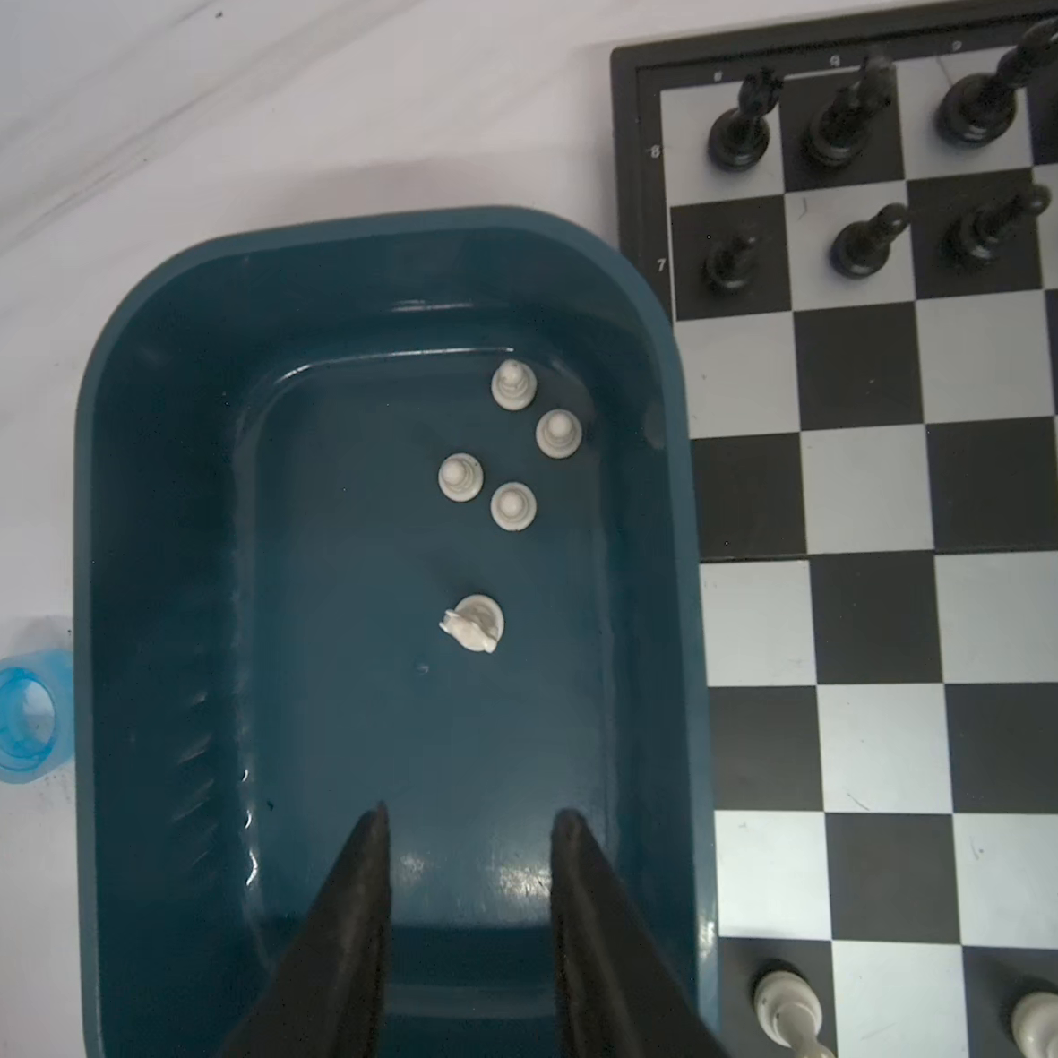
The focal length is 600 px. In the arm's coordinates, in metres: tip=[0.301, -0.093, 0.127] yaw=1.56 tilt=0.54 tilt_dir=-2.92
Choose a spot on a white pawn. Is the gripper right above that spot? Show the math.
White pawn: at (1050, 1019)
Spot straight below the gripper: (509, 682)
Offset right in the image ≈ 0.151 m
Offset up in the image ≈ -0.078 m
Image right, in the arm's axes = (cos(yaw), sin(yaw)) = (cos(1.56), sin(1.56)) = (0.011, 1.000)
Image up, in the arm's axes = (-sin(yaw), cos(yaw)) = (-1.000, 0.011)
Move = offset right × image right + offset up × image up = 0.151 × (0.011, 1.000) + (-0.078) × (-1.000, 0.011) = (0.080, 0.150) m
New position = tip + move = (0.301, -0.093) + (0.080, 0.150) = (0.381, 0.057) m
Distance to move = √(0.080² + 0.150²) = 0.170 m
Lined up (within 0.02 m)? 0.170 ≥ 0.02, so no
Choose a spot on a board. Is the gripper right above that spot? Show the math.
Board: at (1020, 473)
Spot straight below the gripper: (509, 682)
Offset right in the image ≈ 0.153 m
Offset up in the image ≈ 0.064 m
Image right, in the arm's axes = (cos(yaw), sin(yaw)) = (cos(1.56), sin(1.56)) = (0.011, 1.000)
Image up, in the arm's axes = (-sin(yaw), cos(yaw)) = (-1.000, 0.011)
Move = offset right × image right + offset up × image up = 0.153 × (0.011, 1.000) + 0.064 × (-1.000, 0.011) = (-0.062, 0.154) m
New position = tip + move = (0.301, -0.093) + (-0.062, 0.154) = (0.239, 0.061) m
Distance to move = √((-0.062)² + 0.154²) = 0.166 m
Lined up (within 0.02 m)? 0.166 ≥ 0.02, so no
